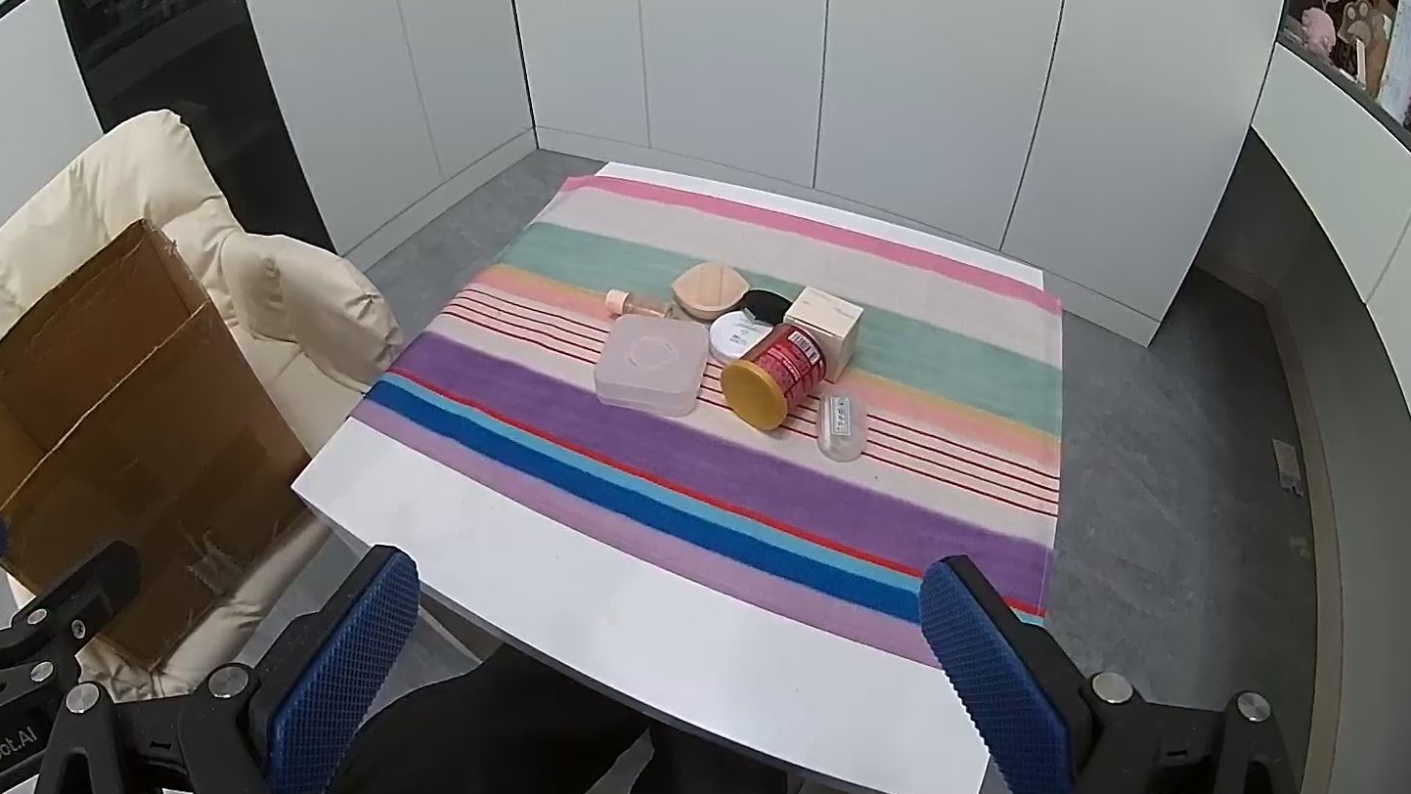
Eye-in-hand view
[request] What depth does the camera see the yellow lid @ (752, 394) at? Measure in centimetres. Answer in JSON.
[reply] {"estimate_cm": 43.1}
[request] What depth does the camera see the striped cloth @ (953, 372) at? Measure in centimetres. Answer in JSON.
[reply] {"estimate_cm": 47.9}
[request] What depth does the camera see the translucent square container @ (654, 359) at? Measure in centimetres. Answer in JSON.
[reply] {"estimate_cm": 47.2}
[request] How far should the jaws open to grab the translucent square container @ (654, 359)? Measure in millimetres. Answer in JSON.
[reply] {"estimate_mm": 82}
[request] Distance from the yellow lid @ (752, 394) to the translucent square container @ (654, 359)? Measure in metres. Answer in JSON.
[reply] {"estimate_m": 0.086}
